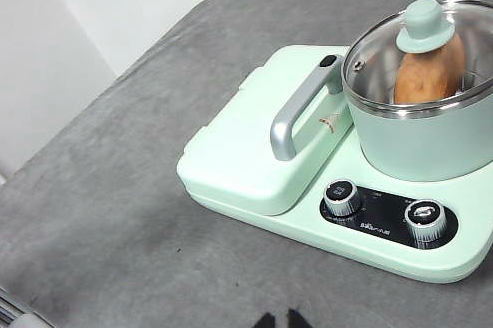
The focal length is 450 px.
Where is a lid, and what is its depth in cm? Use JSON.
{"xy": [489, 31], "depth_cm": 41.1}
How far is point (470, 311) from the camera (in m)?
0.394
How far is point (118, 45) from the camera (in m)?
1.484
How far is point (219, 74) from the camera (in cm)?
82.2
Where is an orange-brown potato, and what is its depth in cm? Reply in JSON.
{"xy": [429, 76], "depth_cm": 40.4}
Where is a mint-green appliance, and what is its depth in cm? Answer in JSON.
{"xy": [283, 163], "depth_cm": 46.8}
